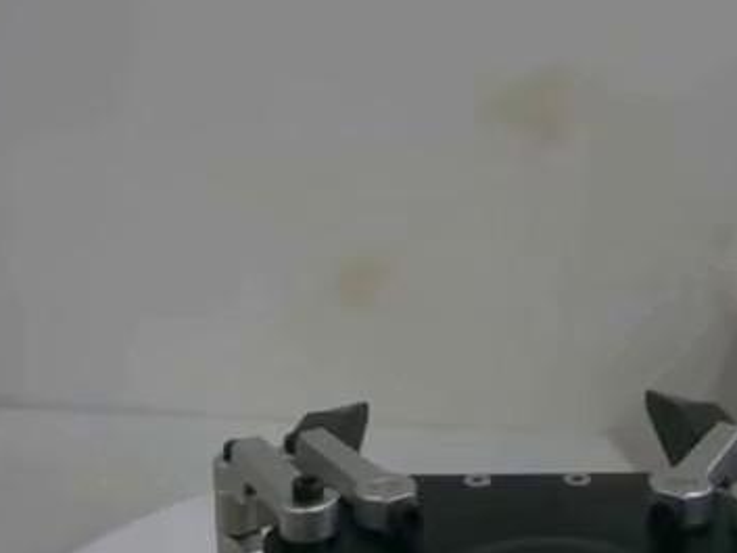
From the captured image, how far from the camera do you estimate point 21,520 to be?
1.636 feet

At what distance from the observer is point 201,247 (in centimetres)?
66.2

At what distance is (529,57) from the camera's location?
2.043 ft

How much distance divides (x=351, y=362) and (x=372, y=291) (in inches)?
2.81

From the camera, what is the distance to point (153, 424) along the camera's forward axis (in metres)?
0.65

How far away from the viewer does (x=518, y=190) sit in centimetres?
64.2

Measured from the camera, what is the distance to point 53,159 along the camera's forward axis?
0.66m

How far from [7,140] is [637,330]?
0.61 m

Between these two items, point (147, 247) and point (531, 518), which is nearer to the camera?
point (531, 518)

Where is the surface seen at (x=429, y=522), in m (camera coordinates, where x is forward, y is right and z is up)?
(0.151, 0.014, -0.054)

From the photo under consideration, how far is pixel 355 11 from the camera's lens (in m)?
0.62

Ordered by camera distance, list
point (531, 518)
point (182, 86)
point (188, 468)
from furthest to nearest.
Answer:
point (182, 86)
point (188, 468)
point (531, 518)

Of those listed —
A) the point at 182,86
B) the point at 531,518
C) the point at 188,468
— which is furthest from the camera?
the point at 182,86

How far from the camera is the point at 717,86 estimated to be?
0.62 m

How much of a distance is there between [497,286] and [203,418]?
299mm

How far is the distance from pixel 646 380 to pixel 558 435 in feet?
0.35

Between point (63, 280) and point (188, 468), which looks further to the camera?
point (63, 280)

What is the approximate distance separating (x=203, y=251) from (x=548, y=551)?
56.4cm

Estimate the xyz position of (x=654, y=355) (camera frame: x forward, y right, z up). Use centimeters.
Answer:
(66.2, 28.8, -8.1)

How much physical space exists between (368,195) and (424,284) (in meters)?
0.10

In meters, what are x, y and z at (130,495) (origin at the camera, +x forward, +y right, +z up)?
(0.533, -0.168, -0.157)

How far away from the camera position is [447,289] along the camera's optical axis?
2.161ft

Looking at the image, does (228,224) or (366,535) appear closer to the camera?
(366,535)
